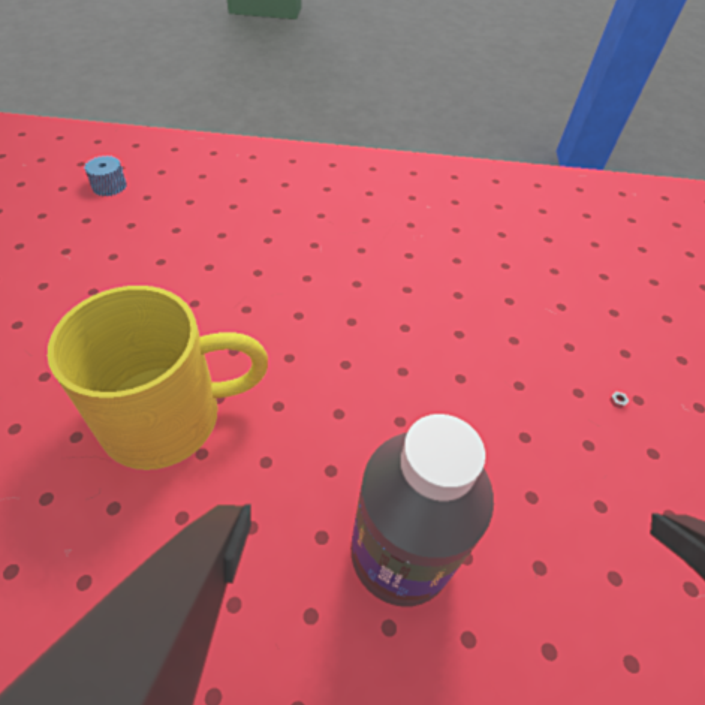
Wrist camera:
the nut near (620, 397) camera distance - 371 mm
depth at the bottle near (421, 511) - 208 mm
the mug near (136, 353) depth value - 341 mm
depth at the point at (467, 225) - 479 mm
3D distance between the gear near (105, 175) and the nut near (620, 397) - 457 mm
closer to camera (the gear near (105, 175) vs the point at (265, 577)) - the point at (265, 577)
